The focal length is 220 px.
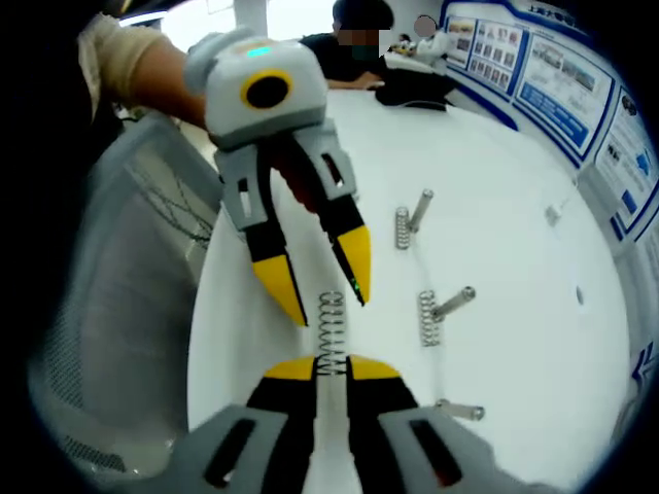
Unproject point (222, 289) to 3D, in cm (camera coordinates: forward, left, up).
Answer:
(19.6, 11.0, -3.5)

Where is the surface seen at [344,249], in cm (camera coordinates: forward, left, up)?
(12.8, -0.7, 0.3)

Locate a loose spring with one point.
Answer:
[330, 320]

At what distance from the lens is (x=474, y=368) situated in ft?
0.515

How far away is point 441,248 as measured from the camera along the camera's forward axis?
228 millimetres

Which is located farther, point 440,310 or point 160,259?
point 160,259

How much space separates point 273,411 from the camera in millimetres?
56

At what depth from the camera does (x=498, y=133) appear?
1.571 feet

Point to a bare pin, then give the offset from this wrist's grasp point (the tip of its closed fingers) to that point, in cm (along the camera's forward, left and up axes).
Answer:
(460, 412), offset (-1.9, -9.0, -5.4)

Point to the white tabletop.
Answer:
[514, 185]

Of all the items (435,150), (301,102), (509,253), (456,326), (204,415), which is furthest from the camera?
(435,150)

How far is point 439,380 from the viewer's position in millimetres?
155

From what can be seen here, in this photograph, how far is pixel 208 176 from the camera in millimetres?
246

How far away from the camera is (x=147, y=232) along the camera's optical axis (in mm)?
183

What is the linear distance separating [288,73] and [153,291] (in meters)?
0.240

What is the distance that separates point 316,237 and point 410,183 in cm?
16.1

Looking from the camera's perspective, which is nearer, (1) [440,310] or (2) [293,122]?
(2) [293,122]

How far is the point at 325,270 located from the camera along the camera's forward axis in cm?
21.1

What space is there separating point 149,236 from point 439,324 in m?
0.328

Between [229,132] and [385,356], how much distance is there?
0.673ft
